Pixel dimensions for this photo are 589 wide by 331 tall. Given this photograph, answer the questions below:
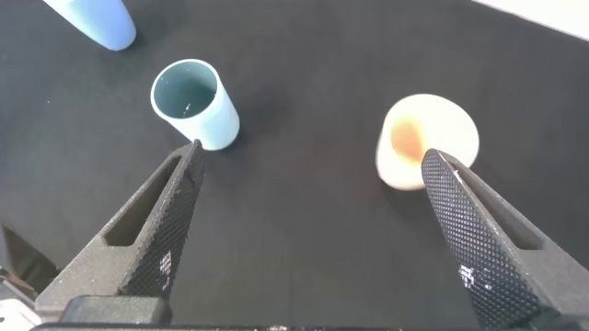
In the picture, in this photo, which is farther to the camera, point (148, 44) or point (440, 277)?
point (148, 44)

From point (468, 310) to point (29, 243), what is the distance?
52.0 centimetres

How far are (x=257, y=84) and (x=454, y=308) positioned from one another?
0.349 m

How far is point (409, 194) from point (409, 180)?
5.1 centimetres

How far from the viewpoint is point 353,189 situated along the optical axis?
35.0 centimetres

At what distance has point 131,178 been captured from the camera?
0.379 meters

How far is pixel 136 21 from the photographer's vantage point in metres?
0.451

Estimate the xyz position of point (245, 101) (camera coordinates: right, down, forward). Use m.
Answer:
(-0.062, -0.089, 0.395)

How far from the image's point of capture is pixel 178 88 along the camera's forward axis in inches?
12.88

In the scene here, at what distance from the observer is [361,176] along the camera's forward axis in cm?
35.4

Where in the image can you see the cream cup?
(425, 142)

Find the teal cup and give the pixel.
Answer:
(196, 104)

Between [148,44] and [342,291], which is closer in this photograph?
[342,291]

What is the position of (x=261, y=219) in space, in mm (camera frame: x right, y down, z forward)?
(-35, 59, 347)

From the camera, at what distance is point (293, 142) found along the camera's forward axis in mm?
373

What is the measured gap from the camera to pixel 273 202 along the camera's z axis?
35.2 centimetres

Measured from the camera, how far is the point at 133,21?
0.451 metres

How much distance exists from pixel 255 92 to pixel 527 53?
1.207 feet
